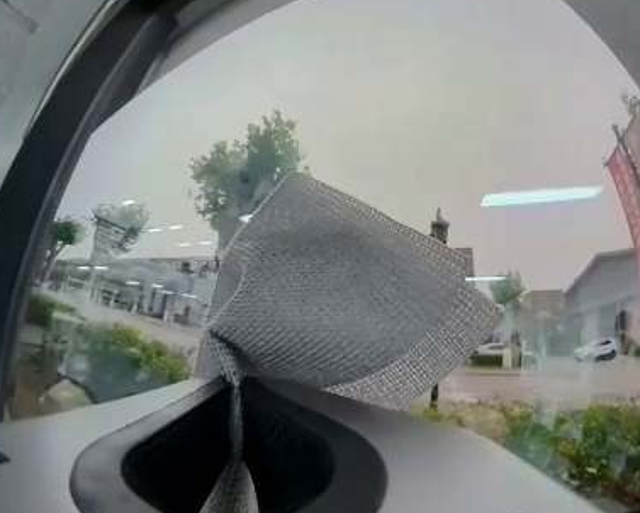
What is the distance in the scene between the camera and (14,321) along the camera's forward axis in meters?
0.317

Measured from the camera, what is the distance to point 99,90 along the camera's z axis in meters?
0.507

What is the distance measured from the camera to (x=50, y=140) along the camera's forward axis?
395 millimetres

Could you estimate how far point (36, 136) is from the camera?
1.182 feet

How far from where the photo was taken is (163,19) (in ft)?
2.320

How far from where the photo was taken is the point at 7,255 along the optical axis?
31.1 cm

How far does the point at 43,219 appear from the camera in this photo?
0.393 metres
